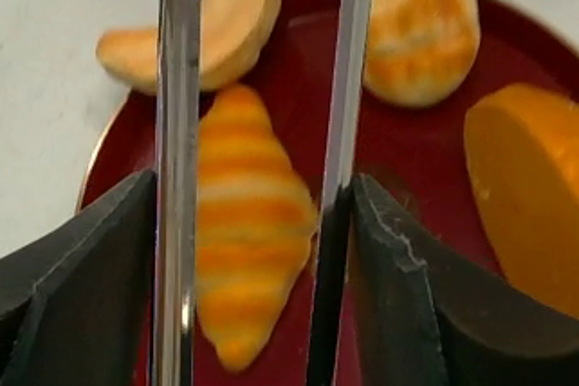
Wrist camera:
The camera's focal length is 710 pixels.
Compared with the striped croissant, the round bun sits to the right in the photo.
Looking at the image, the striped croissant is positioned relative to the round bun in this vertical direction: down.
